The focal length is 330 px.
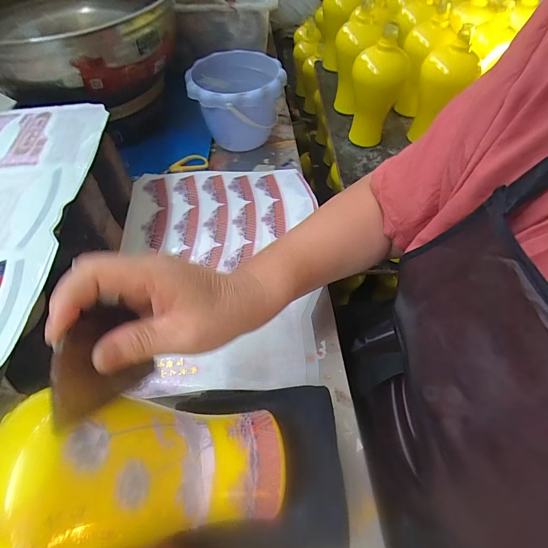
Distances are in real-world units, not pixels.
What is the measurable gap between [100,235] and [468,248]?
1.244 feet

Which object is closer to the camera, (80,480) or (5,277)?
(80,480)

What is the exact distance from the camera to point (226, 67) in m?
0.576

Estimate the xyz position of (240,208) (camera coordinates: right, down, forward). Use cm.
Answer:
(-5.1, -10.1, 50.5)

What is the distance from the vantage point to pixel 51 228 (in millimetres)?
308

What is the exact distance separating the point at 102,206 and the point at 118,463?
1.048 ft

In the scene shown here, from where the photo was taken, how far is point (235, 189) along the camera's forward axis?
53.1 cm

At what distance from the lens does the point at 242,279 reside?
9.71 inches

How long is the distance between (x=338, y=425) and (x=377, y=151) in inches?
23.05

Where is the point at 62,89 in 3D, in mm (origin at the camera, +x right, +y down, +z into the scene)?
(-288, -250, 444)

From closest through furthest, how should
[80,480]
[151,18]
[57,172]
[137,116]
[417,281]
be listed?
[80,480]
[417,281]
[57,172]
[151,18]
[137,116]

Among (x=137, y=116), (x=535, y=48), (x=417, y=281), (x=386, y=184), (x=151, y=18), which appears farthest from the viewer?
(x=137, y=116)

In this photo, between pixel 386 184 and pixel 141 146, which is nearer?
pixel 386 184

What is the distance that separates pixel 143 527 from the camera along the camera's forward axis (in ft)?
0.590

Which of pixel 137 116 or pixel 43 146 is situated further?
pixel 137 116

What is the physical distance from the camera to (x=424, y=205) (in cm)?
28.3

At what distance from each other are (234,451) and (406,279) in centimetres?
19.5

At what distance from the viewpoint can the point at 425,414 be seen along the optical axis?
245 millimetres

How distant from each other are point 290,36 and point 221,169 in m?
2.070

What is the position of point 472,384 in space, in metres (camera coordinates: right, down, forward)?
(0.129, 0.072, 0.212)

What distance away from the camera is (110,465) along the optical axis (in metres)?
0.172

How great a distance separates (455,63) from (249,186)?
43.3cm

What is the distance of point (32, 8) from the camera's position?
61.1 centimetres
